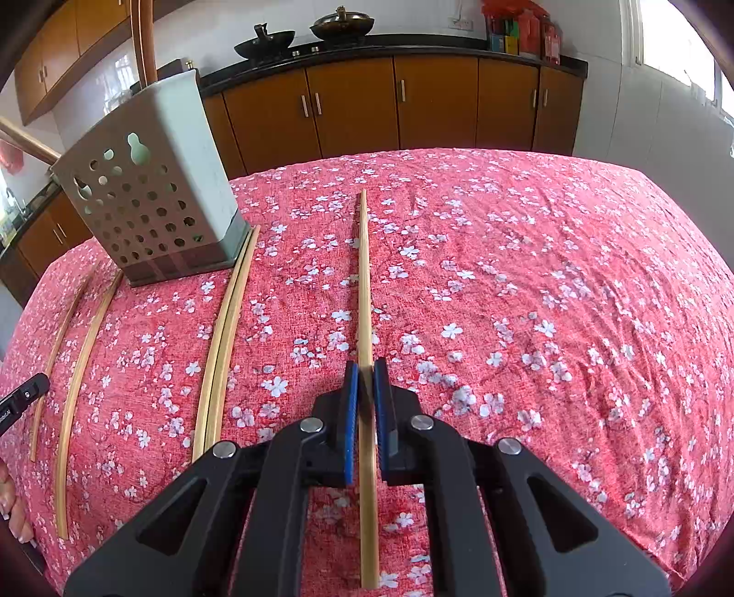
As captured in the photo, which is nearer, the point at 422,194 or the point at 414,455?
the point at 414,455

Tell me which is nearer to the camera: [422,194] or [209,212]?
[209,212]

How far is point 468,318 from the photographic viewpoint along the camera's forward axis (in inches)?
5.61

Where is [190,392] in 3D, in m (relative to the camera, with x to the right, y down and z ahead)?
(-0.096, 0.052, 0.127)

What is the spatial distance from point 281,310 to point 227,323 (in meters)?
0.034

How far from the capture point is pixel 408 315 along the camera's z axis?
148 mm

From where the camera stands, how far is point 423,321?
0.472 ft

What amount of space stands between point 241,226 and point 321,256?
0.252ft

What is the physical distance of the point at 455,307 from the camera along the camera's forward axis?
0.485 ft

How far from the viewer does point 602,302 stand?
0.137 m

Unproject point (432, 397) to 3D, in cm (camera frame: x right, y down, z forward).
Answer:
(2.9, 4.4, 11.8)

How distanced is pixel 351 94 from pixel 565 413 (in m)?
1.297

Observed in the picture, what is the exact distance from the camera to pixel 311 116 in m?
1.041

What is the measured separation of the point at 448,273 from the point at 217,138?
132.6cm

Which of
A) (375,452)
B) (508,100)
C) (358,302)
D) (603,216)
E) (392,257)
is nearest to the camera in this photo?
(375,452)

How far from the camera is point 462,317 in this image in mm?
143

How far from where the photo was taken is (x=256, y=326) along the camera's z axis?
0.153 m
